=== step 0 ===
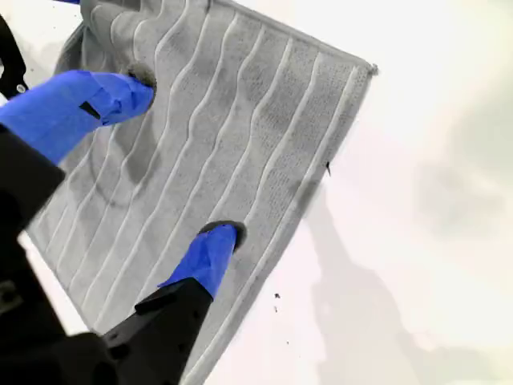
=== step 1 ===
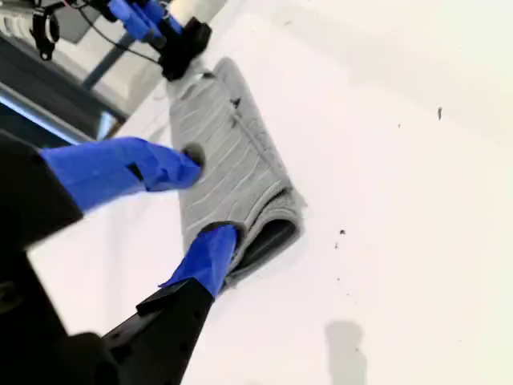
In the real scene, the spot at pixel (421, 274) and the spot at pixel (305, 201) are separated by 0.085 meters, point to point.
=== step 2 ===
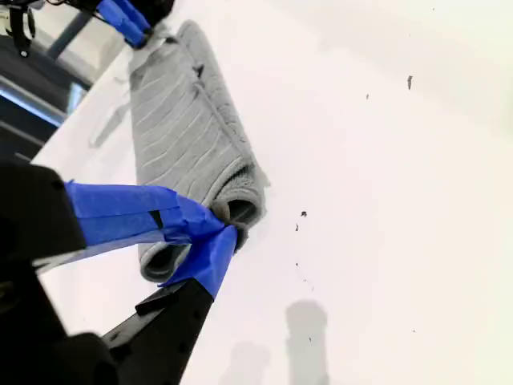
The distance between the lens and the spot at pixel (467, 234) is 0.143 meters.
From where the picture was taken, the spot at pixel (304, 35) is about 0.252 meters away.
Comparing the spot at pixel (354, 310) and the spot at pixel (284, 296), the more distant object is the spot at pixel (284, 296).
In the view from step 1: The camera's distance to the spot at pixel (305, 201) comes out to 0.225 meters.
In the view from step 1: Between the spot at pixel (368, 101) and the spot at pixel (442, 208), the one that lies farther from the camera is the spot at pixel (368, 101).
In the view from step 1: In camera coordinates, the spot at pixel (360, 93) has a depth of 0.244 meters.
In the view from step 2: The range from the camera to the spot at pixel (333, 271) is 0.171 meters.
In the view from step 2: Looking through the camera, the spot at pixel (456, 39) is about 0.181 meters away.
